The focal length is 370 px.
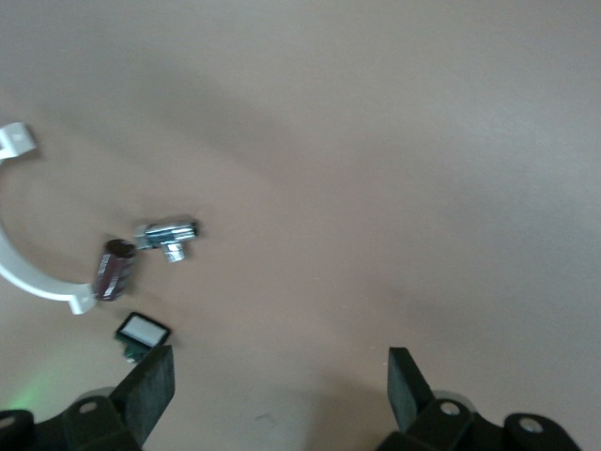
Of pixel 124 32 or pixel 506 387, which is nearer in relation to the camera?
pixel 124 32

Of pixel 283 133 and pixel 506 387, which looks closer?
pixel 283 133

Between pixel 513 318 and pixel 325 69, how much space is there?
0.961ft

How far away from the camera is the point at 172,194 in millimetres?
345

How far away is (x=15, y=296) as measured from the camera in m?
0.423

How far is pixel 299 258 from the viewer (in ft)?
1.168

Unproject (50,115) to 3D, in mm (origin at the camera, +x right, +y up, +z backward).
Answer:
(-231, 104, -328)

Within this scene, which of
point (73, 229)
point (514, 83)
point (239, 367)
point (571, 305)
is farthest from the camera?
point (239, 367)

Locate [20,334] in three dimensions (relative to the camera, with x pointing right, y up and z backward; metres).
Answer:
(-0.351, -0.130, -0.447)

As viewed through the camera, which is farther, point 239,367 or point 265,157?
point 239,367

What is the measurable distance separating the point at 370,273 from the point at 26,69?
1.174 ft

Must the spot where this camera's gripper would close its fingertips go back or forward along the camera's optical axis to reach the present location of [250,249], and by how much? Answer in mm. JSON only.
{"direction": "forward", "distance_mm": 194}

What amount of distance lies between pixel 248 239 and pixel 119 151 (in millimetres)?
143

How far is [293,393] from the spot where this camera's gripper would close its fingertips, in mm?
297

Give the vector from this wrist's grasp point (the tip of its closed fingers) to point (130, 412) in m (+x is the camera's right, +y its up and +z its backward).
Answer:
(-0.045, 0.004, 0.050)

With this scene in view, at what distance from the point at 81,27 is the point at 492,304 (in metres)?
0.439

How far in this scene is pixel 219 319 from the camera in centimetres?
39.9

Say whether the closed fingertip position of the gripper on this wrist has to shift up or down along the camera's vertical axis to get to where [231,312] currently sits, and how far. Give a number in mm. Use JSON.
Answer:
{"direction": "down", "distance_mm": 27}

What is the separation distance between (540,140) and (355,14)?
17.5 cm

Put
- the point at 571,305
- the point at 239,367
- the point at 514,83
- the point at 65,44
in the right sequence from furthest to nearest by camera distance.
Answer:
the point at 239,367 > the point at 571,305 > the point at 65,44 > the point at 514,83

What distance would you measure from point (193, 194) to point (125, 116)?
0.293 ft

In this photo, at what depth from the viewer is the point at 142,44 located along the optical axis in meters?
0.294

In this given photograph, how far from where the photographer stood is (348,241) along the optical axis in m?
0.342

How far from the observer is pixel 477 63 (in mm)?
270

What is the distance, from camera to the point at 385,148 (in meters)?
0.304

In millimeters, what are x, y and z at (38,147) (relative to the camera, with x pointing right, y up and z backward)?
(-251, 77, -343)

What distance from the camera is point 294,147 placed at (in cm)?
31.3
